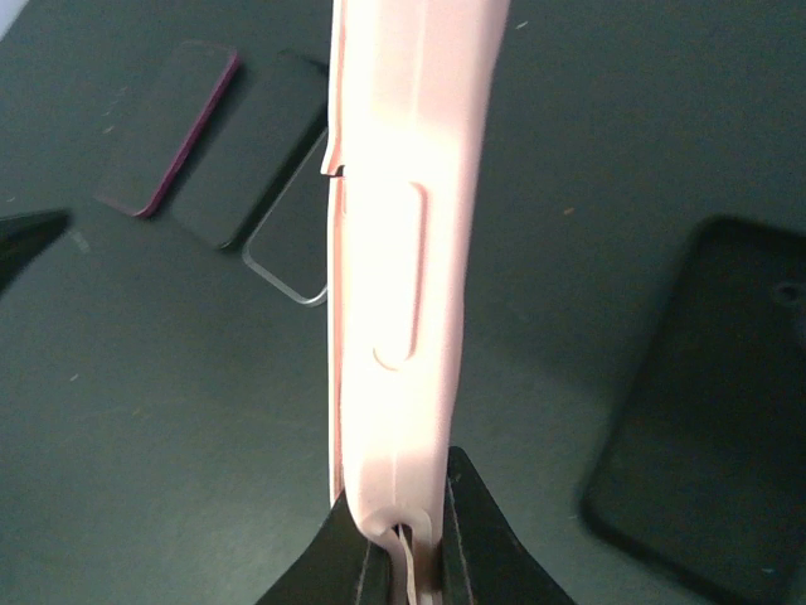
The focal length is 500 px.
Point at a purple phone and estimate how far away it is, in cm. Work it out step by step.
Position in the image: (171, 114)
Endpoints: (117, 209), (211, 45)
Size in the image = √((211 − 117)² + (209 − 45)²) = 189 px
Actual size ≈ 15.4 cm
Depth = focal length × actual size / size in the image = 500 × 15.4 / 189 = 40.7 cm
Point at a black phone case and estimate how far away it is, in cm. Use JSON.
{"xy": [698, 484], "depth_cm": 19.4}
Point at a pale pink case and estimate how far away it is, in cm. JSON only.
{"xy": [412, 62], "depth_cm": 4.3}
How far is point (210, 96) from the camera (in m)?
0.38
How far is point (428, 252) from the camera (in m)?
0.05
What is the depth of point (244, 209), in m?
0.32
